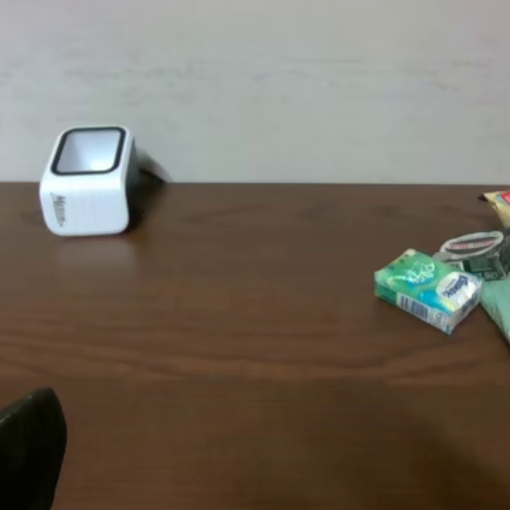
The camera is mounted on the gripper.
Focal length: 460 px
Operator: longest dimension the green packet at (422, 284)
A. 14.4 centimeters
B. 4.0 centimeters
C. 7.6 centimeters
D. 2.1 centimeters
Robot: C
